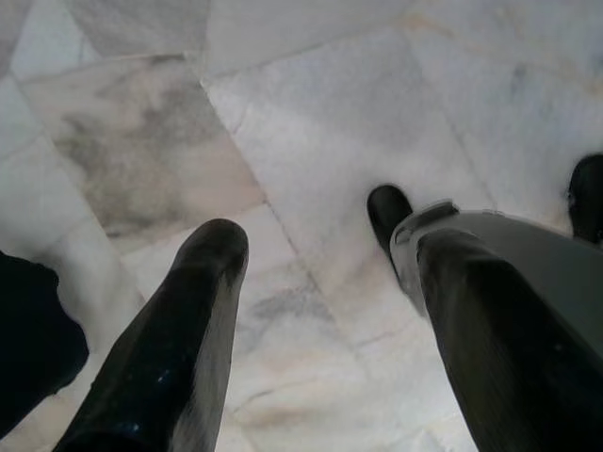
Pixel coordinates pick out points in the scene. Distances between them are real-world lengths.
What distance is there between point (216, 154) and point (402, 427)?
1.830 feet

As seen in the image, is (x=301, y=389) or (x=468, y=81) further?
(x=301, y=389)

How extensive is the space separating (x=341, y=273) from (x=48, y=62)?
0.609 meters

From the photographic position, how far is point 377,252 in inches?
24.27

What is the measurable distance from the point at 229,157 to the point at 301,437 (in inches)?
19.85

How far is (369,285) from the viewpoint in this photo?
62.4cm

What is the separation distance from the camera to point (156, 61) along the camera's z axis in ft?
2.021

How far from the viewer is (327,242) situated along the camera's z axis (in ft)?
2.046

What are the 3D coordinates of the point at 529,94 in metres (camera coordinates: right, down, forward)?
(0.333, -0.193, 0.564)

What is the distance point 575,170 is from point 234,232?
63.7 centimetres

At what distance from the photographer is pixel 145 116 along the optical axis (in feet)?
2.068

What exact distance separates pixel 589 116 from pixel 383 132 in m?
0.298

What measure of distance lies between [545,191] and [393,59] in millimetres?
307

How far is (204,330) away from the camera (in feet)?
0.202

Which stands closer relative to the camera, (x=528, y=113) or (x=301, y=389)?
(x=528, y=113)

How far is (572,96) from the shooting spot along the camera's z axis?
0.558 meters

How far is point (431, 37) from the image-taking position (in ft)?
1.867

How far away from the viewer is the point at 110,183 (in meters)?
0.655

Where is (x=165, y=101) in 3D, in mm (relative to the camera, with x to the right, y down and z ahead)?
(-231, -202, 623)

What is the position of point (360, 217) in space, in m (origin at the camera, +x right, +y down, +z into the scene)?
(0.087, -0.012, 0.613)
